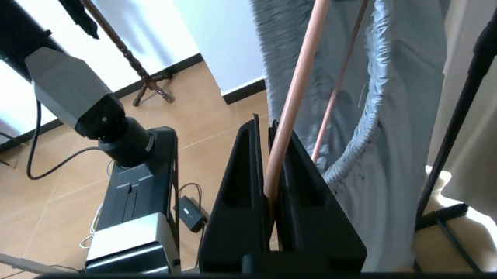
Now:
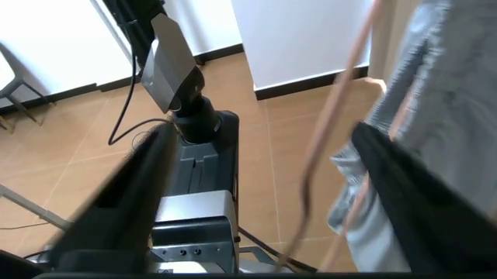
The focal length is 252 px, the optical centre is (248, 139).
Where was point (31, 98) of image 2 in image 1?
[1, 142]
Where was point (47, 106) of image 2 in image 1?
[20, 147]
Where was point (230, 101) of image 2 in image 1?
[201, 110]
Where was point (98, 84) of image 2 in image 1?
hidden
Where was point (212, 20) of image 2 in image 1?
[170, 32]
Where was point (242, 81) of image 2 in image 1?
[209, 88]
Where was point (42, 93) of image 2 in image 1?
[11, 135]
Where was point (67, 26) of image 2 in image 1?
hidden
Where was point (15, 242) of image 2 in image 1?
out of view
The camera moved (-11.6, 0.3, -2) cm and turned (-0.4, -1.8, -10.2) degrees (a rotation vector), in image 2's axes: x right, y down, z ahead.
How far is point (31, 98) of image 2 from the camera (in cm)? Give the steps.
Same point in image 1: (1, 142)
Lens distortion: too large to triangulate
Depth by eye ~ 263.3 cm
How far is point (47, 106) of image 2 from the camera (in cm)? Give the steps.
Same point in image 1: (20, 147)
Lens distortion: too large to triangulate
Depth by eye ~ 277.7 cm
